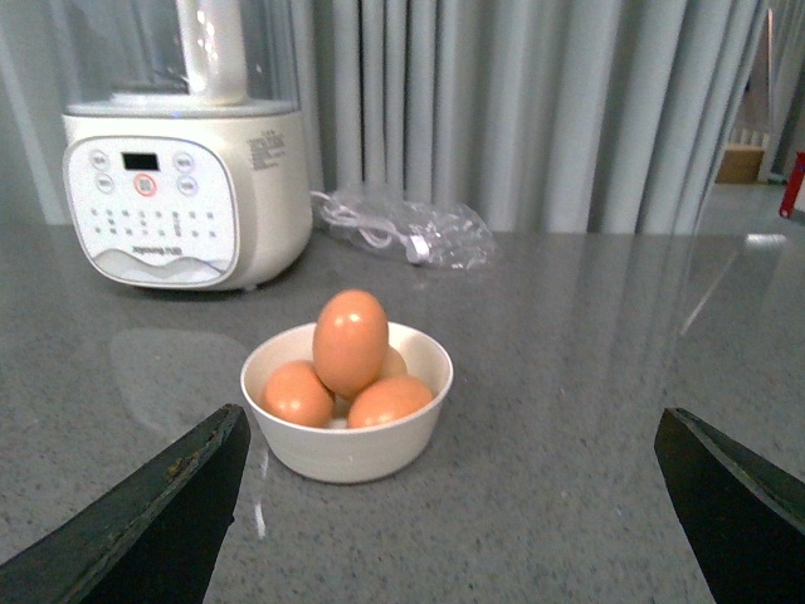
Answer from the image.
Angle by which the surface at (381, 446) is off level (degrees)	74°
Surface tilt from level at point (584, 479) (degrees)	0°
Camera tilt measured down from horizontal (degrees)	24°
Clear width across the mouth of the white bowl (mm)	112 millimetres
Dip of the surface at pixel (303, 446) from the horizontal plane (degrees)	74°
